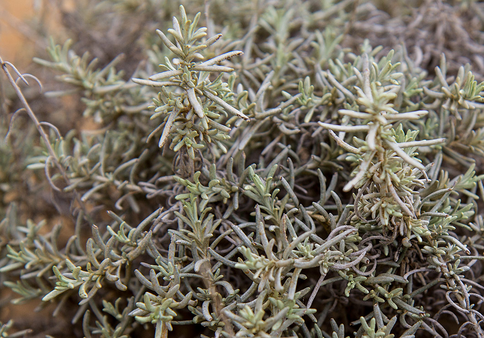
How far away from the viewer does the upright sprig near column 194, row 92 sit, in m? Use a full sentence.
From where the picture was taken, the upright sprig near column 194, row 92 is about 0.199 metres away.
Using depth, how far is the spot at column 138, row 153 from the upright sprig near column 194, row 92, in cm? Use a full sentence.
As the crow flies, the spot at column 138, row 153 to the upright sprig near column 194, row 92 is 7.5 centimetres.
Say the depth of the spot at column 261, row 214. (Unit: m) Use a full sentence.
The distance from the camera to the spot at column 261, row 214 is 0.215 metres.
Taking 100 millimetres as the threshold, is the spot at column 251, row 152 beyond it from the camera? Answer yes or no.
Yes.
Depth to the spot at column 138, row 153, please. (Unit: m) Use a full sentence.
The depth of the spot at column 138, row 153 is 0.264 metres.
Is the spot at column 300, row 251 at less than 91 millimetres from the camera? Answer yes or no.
No.
